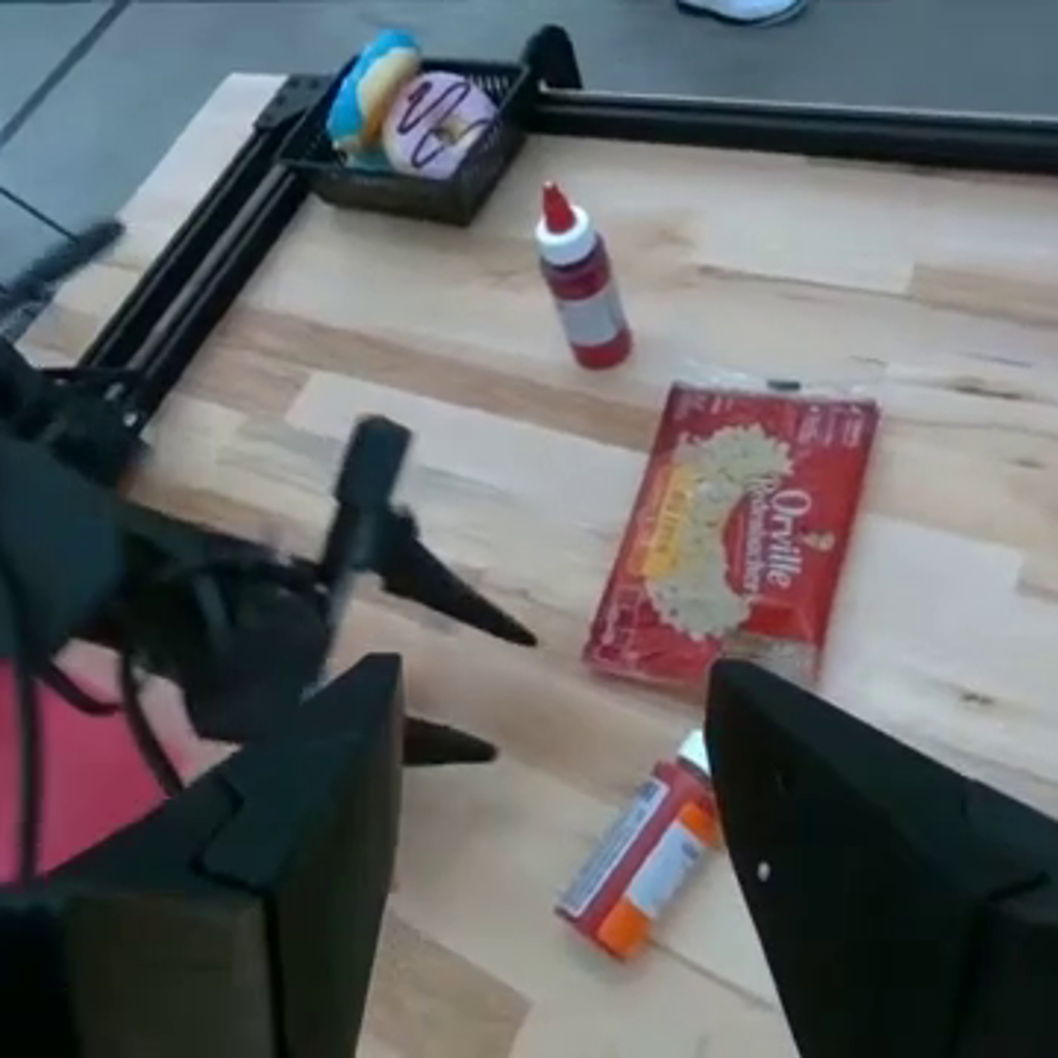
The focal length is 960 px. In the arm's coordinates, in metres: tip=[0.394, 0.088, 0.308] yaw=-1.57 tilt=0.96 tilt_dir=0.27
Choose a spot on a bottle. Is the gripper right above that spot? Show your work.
Bottle: pixel (574, 263)
Spot straight below the gripper: (793, 995)
Gap right in the picture ≈ -0.044 m
Gap up in the picture ≈ 0.329 m
Picture right, in the arm's axes = (cos(yaw), sin(yaw)) = (cos(-1.57), sin(-1.57)) = (0.001, -1.000)
Picture up, in the arm's axes = (-sin(yaw), cos(yaw)) = (1.000, 0.001)
Move = gap right × picture right + gap up × picture up = -0.044 × (0.001, -1.000) + 0.329 × (1.000, 0.001) = (0.329, 0.044) m
Target = tip + move = (0.394, 0.088) + (0.329, 0.044) = (0.723, 0.132) m
Length of the move = √(0.329² + 0.044²) = 0.332 m
Lined up (within 0.02 m)? 0.332 ≥ 0.02, so no
